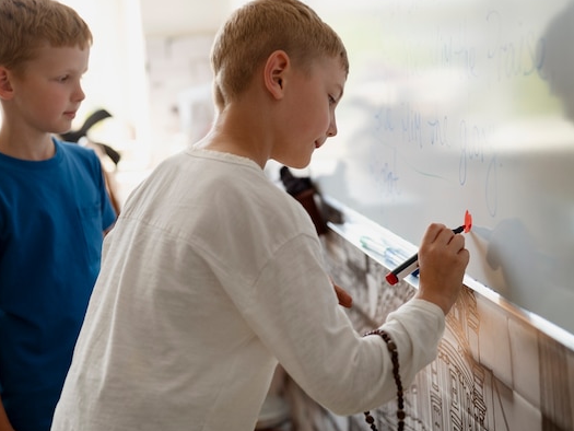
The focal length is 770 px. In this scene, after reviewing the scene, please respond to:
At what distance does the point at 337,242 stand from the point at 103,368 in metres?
0.96

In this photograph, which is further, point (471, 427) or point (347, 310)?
point (347, 310)

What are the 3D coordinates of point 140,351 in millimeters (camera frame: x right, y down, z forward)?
(-157, 146, 823)

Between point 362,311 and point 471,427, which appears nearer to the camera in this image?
point 471,427

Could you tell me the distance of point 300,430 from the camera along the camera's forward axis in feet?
7.60

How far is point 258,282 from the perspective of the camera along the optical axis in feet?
2.55

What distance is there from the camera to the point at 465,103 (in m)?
1.04

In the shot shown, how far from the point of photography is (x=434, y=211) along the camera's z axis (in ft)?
3.80

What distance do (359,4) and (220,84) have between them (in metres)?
0.55

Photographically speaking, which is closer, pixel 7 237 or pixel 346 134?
pixel 7 237

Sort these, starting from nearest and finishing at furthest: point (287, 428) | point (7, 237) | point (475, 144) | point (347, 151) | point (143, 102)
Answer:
point (475, 144)
point (7, 237)
point (347, 151)
point (287, 428)
point (143, 102)

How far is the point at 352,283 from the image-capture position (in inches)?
65.7

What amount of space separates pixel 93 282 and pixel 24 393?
0.21 meters

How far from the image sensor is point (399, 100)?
127cm

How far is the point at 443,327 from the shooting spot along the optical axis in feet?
2.89

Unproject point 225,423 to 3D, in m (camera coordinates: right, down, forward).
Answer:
(-0.07, 0.23, 0.84)

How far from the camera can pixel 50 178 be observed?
4.23ft

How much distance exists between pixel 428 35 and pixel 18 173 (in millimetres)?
683

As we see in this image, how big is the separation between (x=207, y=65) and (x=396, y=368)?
2360 millimetres

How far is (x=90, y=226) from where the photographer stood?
1357 mm

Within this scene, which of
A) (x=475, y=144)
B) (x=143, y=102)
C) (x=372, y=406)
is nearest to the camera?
(x=372, y=406)

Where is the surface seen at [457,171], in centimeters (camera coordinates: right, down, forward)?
(24, -6, 107)

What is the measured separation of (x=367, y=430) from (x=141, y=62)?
81.5 inches
